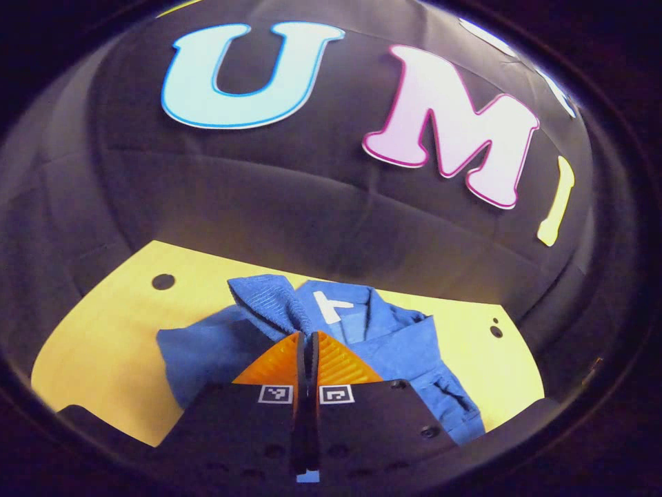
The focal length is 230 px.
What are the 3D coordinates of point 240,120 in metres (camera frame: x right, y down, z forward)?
(-0.147, -0.253, 0.297)

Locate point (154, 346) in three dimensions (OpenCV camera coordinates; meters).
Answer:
(-0.272, 0.177, 0.229)

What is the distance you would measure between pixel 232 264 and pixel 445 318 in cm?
54.9

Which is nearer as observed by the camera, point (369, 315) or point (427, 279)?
point (369, 315)

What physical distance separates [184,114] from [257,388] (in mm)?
473

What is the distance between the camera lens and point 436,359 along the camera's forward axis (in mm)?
325

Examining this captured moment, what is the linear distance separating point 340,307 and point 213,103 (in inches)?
20.14

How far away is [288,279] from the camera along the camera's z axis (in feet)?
1.62

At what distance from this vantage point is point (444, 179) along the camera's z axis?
35.8 cm

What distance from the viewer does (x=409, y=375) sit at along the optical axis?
0.29 meters

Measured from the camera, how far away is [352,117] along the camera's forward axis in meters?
0.31

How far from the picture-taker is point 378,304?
45.1 cm

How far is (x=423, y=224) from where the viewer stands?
0.42 meters

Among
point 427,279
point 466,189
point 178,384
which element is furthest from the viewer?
point 427,279

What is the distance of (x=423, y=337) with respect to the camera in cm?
37.4

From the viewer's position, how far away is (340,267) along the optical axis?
496 mm

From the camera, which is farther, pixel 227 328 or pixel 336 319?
pixel 336 319

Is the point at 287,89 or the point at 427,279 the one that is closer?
the point at 287,89

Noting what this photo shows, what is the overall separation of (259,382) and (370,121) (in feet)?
1.30

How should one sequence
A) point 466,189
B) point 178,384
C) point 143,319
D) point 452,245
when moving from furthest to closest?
point 452,245
point 466,189
point 143,319
point 178,384

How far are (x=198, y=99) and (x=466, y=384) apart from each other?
0.79m

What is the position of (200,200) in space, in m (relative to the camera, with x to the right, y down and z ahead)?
(-0.274, -0.119, 0.399)

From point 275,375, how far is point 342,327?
0.32m
